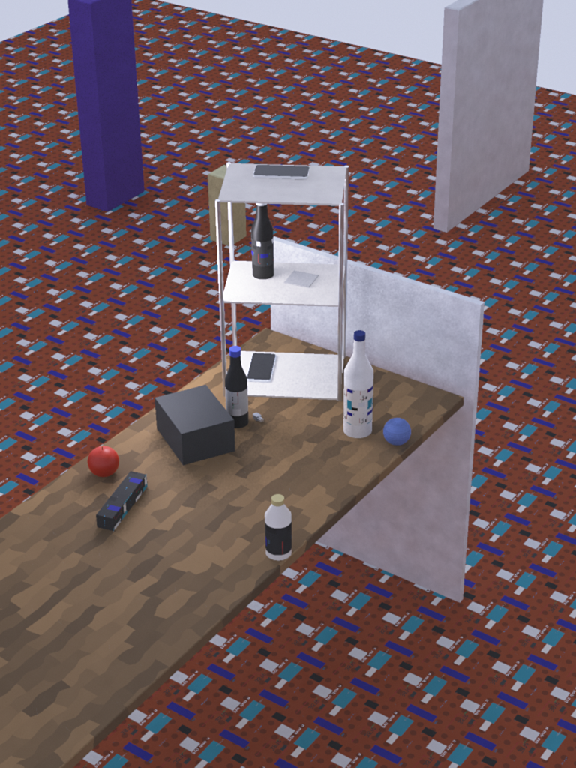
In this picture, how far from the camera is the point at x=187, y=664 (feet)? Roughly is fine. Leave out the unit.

14

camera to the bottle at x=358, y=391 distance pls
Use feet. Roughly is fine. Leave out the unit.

12

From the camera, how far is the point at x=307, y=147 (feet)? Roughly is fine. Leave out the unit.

24

